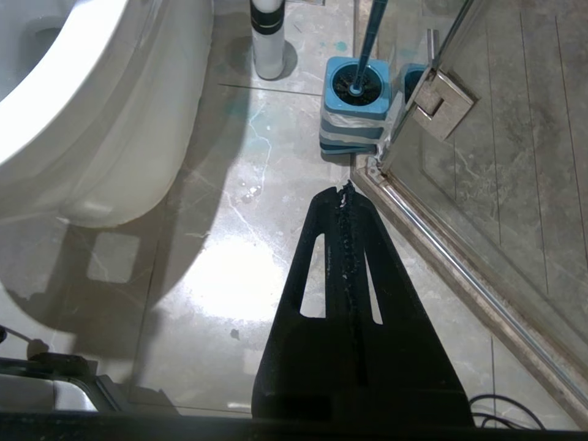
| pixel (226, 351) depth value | 635 millimeters |
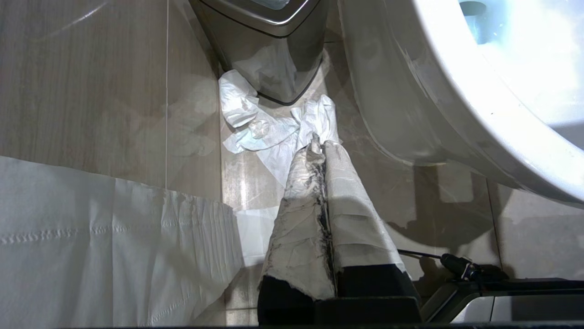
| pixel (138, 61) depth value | 324 millimeters |
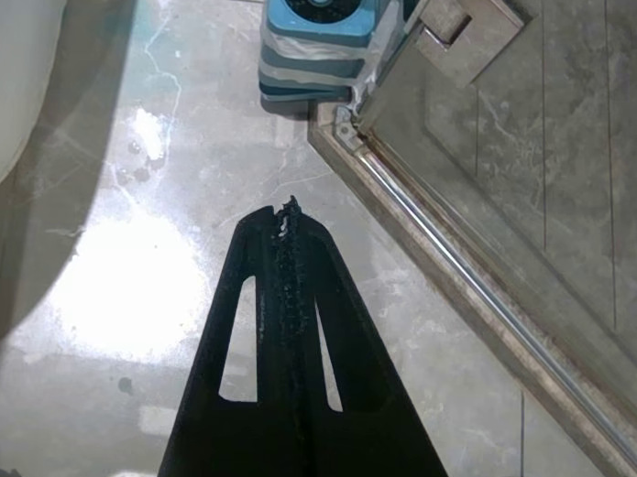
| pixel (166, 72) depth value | 694 millimeters |
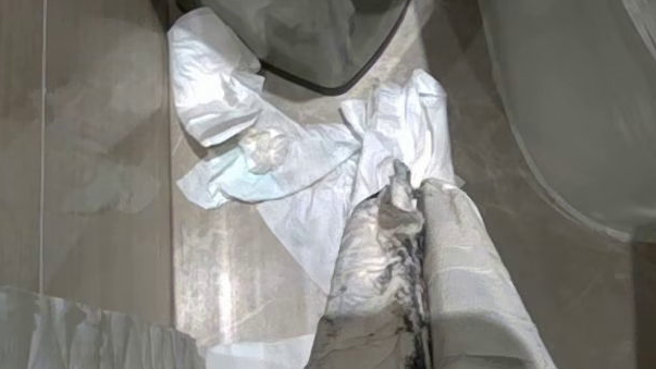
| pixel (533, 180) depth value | 680 millimeters |
